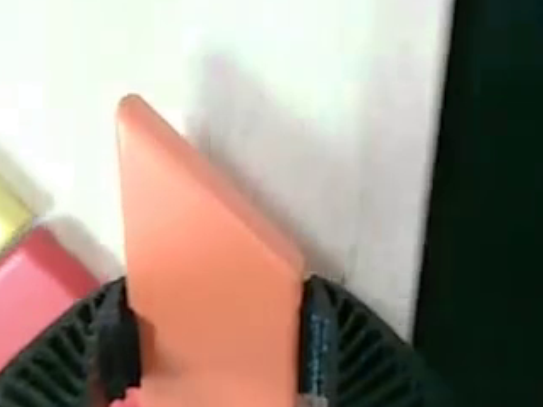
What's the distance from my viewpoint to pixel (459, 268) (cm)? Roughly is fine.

around 13 centimetres

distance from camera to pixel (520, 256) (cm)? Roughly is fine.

around 13 centimetres

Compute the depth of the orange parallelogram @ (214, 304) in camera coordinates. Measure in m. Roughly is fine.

around 0.12 metres

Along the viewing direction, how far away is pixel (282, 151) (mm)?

around 130 millimetres

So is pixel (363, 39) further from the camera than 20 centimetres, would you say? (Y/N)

N

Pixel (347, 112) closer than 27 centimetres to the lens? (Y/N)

Y

